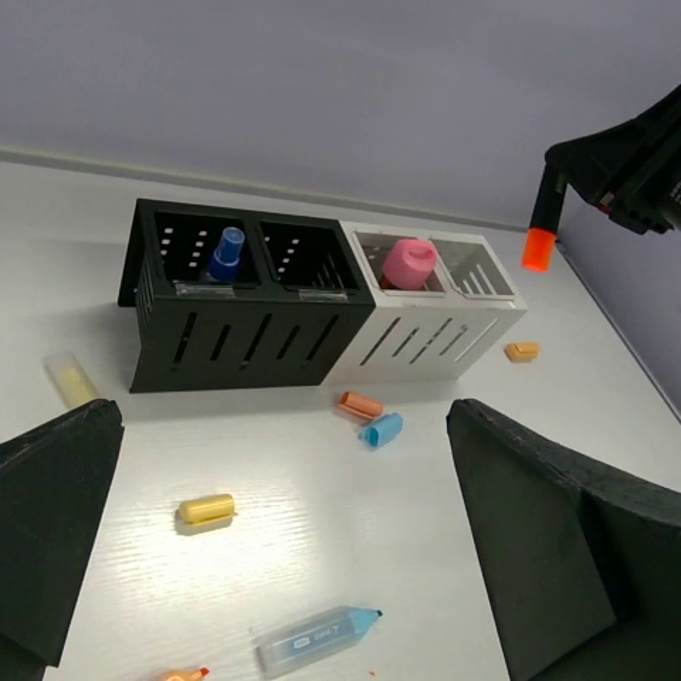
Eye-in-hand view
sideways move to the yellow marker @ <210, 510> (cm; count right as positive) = -6.6
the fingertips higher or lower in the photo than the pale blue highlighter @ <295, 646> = higher
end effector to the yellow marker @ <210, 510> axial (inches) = 3.5
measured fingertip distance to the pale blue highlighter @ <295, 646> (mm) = 311
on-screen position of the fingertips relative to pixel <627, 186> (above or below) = below
